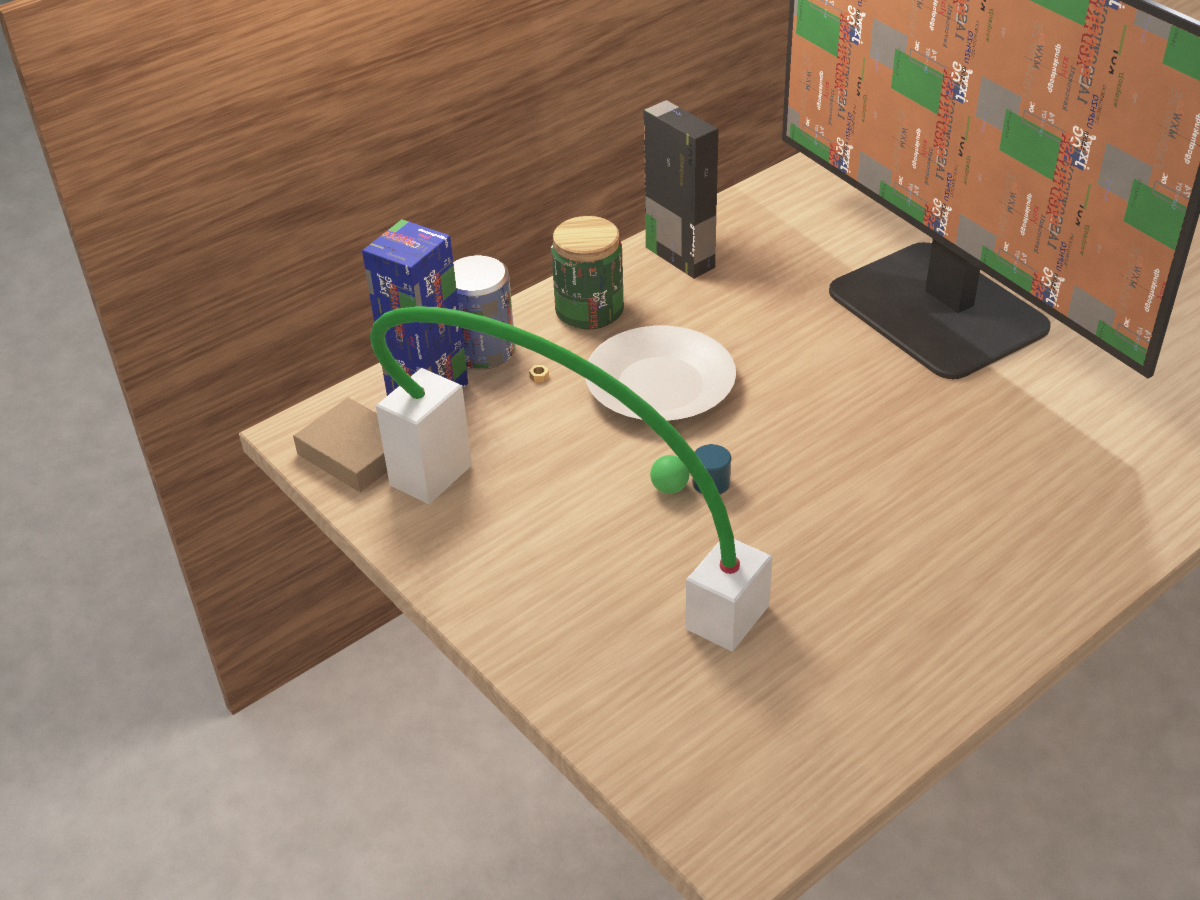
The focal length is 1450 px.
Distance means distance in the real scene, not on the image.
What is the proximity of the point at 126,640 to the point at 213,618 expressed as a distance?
34.8cm

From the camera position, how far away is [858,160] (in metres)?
1.702

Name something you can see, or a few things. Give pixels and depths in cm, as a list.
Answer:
- can (485, 299): 157.5 cm

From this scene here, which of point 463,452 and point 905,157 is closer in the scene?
point 463,452

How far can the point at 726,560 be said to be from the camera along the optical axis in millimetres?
1296

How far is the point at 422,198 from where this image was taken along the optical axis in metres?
2.020

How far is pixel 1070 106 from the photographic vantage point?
4.572 ft

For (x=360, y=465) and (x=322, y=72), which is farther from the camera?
(x=322, y=72)

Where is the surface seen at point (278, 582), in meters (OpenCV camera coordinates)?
(-0.493, 0.203, 2.224)

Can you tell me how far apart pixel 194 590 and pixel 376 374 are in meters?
0.653

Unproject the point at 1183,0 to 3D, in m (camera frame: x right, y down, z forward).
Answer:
(0.913, -0.703, 2.268)

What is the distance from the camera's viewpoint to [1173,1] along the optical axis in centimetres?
226.6

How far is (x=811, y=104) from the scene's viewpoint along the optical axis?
1736 millimetres

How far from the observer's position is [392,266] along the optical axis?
1.465 m

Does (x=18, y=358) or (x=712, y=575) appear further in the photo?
(x=18, y=358)

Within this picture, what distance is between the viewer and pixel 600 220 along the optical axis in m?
1.661

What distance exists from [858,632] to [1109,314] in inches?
16.83

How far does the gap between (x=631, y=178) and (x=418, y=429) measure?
0.983m
